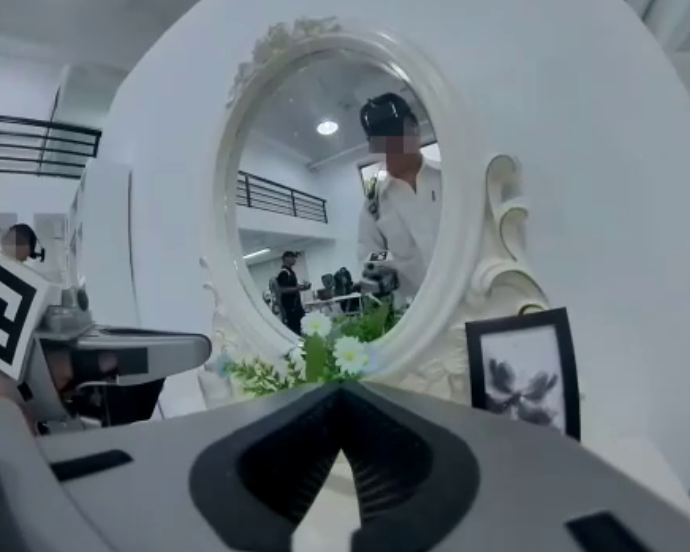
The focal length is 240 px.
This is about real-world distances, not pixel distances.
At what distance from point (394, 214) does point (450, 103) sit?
17.6cm

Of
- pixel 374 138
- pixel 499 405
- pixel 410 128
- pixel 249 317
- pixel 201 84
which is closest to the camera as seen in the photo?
pixel 499 405

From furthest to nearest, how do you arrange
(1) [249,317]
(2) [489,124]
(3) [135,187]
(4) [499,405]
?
1. (3) [135,187]
2. (1) [249,317]
3. (2) [489,124]
4. (4) [499,405]

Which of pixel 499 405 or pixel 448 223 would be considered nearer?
pixel 499 405

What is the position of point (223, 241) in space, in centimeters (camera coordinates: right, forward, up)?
(-28.1, 51.4, 8.0)

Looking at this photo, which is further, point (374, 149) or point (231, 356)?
point (231, 356)

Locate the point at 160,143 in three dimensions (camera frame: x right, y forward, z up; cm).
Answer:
(-81.8, 81.2, 58.6)

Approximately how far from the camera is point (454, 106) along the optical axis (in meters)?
0.255

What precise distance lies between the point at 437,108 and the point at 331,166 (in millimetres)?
211

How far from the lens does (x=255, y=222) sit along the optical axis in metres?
0.514

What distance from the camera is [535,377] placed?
0.206 m

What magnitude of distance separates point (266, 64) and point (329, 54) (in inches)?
5.75

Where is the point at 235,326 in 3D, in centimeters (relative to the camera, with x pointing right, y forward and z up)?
(-23.7, 48.3, -11.1)

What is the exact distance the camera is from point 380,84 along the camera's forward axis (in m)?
0.331

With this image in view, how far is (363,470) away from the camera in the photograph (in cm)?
8.7

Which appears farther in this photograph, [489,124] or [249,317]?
[249,317]

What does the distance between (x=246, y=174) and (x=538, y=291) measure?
1.975ft

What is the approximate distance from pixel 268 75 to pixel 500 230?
21.73 inches

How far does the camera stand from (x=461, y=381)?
0.938 ft

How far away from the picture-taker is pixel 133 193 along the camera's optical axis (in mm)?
1037

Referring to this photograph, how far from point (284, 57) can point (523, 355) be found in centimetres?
65.6

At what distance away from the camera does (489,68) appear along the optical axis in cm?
24.2

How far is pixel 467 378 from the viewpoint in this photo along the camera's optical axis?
28.1 centimetres
